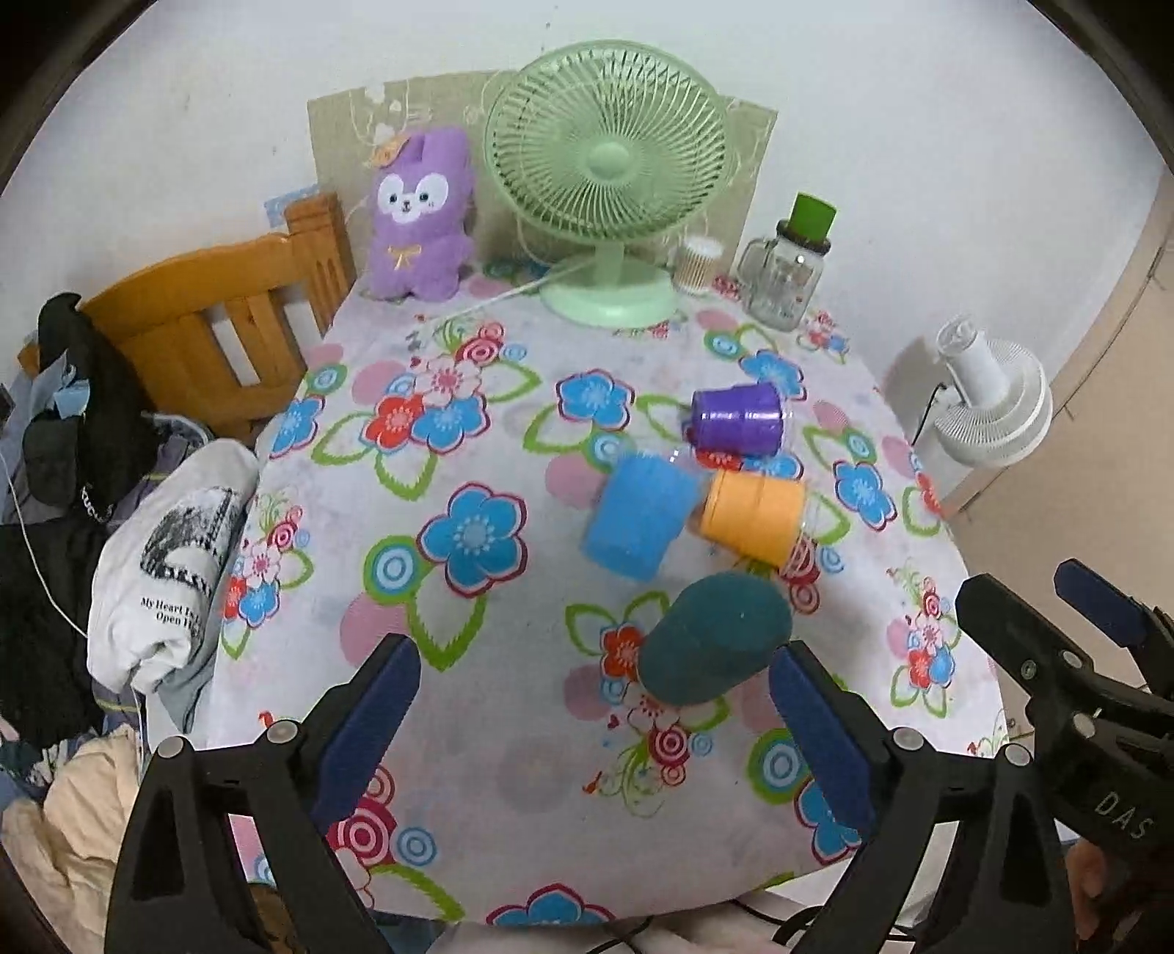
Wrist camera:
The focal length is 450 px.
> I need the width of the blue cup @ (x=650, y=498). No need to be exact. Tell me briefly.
About 60 mm, judging by the image.
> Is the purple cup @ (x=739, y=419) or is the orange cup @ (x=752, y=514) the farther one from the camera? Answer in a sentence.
The farther one is the purple cup.
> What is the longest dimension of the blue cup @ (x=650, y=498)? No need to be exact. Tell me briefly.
Estimated 86 mm.
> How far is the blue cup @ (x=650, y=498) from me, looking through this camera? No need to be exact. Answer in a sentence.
The depth is 301 mm.
